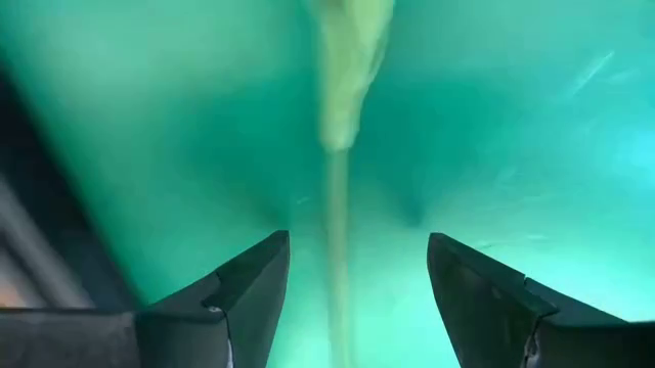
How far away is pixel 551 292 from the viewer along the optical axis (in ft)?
0.208

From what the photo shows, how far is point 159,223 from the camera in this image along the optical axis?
112mm

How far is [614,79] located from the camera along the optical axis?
3.68 inches

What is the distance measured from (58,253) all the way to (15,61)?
0.201 feet

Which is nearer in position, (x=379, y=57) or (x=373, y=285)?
(x=379, y=57)

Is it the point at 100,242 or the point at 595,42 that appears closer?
the point at 595,42

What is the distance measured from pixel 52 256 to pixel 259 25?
0.338 ft

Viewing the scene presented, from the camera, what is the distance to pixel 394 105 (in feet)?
0.314

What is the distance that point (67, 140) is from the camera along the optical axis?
0.323 ft

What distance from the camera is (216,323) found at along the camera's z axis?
0.188 feet

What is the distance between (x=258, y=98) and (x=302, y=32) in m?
0.022

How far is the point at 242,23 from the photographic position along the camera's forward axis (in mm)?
85

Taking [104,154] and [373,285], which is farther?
[373,285]

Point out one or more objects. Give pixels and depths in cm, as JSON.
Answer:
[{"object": "green stem", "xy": [336, 184], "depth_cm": 10.7}]

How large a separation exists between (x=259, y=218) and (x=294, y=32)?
0.194ft

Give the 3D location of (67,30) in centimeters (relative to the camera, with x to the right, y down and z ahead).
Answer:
(-6.8, -4.1, 8.5)

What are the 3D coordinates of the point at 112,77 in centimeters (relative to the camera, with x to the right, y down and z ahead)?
(-6.0, -3.0, 9.1)

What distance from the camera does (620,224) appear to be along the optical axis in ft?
0.382
